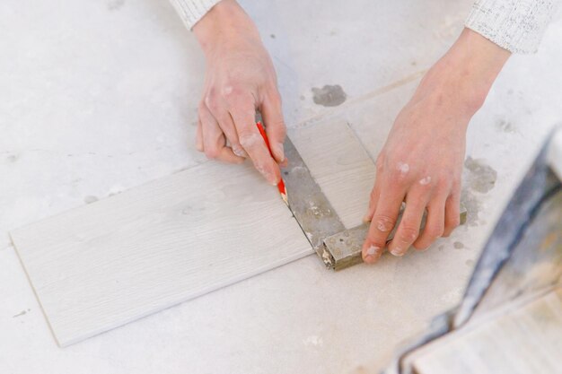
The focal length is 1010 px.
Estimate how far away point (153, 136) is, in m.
1.037
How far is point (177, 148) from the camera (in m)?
1.027
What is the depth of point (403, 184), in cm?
87.7
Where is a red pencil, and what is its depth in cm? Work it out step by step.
Position in the image: (269, 149)
Opposite edges: (259, 122), (287, 205)
Span in the image = sqrt((287 - 259)^2 + (205 - 122)^2) = 88 px
Physical span: about 8.5 cm
Depth = focal length * physical span / span in the image = 1010 * 8.5 / 88 = 97.6 cm
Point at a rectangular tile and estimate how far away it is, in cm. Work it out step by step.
Position in the image: (156, 248)
Opposite edges: (32, 283), (288, 211)
Span in the image = sqrt((288 - 32)^2 + (283 - 211)^2) = 266 px
Physical span: about 25.2 cm
Depth = focal length * physical span / span in the image = 1010 * 25.2 / 266 = 95.7 cm
